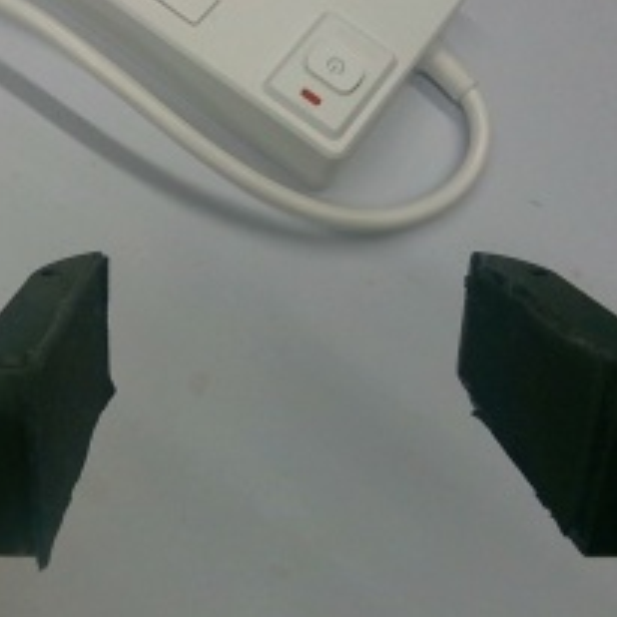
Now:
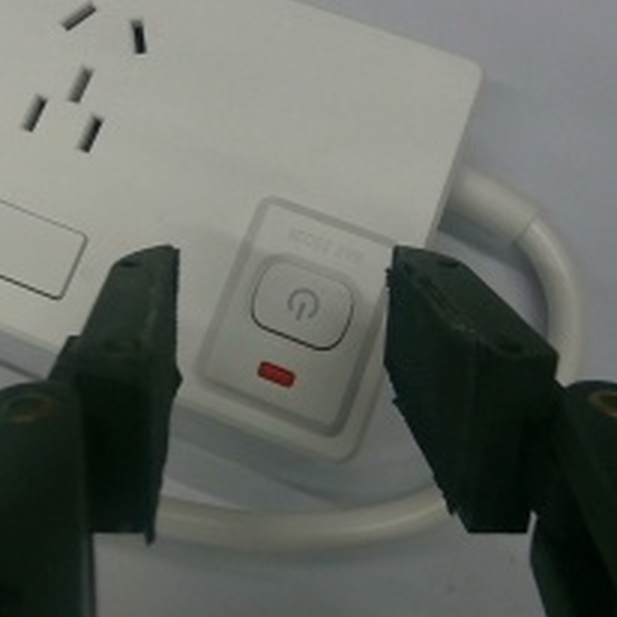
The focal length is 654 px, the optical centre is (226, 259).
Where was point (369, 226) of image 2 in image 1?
[382, 42]
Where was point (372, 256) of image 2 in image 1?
[380, 57]
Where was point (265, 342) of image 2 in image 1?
[308, 79]
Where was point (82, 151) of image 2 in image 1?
out of view
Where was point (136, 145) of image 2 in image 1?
out of view
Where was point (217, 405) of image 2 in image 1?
[269, 103]
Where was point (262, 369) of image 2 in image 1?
[303, 92]
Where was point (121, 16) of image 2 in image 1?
out of view
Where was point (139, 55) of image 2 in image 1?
out of view
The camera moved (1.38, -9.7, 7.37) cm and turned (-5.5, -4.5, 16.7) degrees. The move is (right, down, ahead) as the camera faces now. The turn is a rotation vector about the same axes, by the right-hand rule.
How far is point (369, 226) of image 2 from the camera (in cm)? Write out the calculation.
In image 1: (382, 42)
Lens distortion: small
Without the rotation = (382, 42) rotated by (5.5, 4.5, -16.7) degrees = (361, -80)
Disparity in y = -80 - 226 = -306 px
Pixels from centre = -80 - 259 = -339 px
Depth = (focal length * move down - pixels from centre * move ahead) / disparity = (654 * (-9.7) - (-339) * 7.37) / (-306) = (-6343.8 - (-2498.43)) / (-306) = -3845.37 / (-306) = 12.6 cm
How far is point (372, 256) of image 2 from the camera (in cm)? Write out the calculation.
In image 1: (380, 57)
Lens distortion: small
Without the rotation = (380, 57) rotated by (5.5, 4.5, -16.7) degrees = (363, -64)
Disparity in y = -64 - 256 = -320 px
Pixels from centre = -64 - 259 = -323 px
Depth = (focal length * move down - pixels from centre * move ahead) / disparity = (654 * (-9.7) - (-323) * 7.37) / (-320) = (-6343.8 - (-2380.51)) / (-320) = -3963.29 / (-320) = 12.4 cm
